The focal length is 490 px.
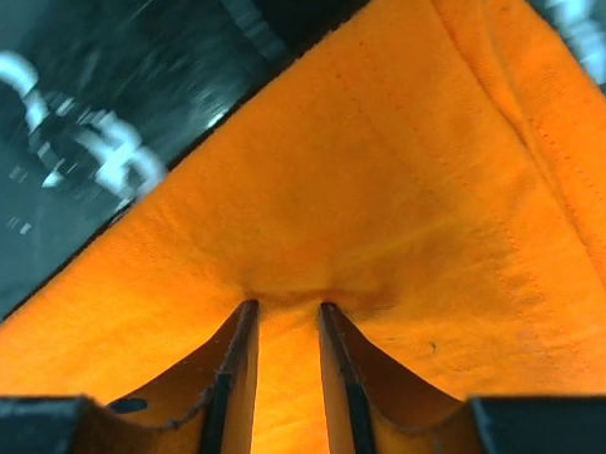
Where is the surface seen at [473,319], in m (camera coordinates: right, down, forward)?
(0.046, 0.025, 0.134)

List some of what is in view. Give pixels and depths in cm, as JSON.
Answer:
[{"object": "orange cloth", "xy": [389, 181], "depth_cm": 11.6}]

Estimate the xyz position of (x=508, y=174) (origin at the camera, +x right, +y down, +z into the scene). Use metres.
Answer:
(0.046, -0.012, 0.111)

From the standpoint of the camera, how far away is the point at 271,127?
0.11 m

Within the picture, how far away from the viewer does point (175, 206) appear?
129 mm

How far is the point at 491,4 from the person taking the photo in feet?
0.31

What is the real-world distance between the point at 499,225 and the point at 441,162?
0.02m

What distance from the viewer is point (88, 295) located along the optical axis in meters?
0.15

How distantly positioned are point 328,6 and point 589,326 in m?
0.10

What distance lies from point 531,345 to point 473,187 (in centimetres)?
5.2

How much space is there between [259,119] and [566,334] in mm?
97

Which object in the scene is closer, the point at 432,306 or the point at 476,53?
the point at 476,53

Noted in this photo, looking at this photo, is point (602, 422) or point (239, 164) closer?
point (602, 422)

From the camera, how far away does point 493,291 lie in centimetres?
12.7

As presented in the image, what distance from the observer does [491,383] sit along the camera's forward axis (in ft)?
0.48

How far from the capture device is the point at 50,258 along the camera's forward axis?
148 millimetres

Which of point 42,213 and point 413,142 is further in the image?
point 42,213

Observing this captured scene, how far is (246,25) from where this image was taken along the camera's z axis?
0.10 meters
